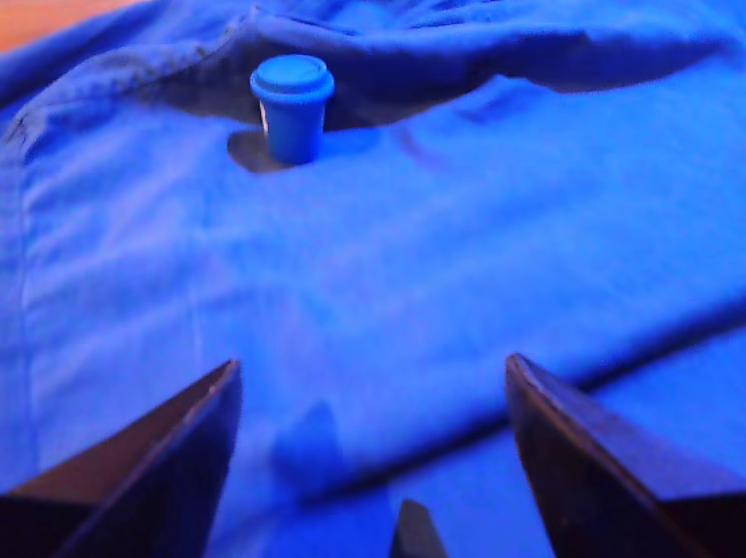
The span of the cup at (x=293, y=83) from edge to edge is 0.029 metres.
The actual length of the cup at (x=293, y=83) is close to 0.047 metres.
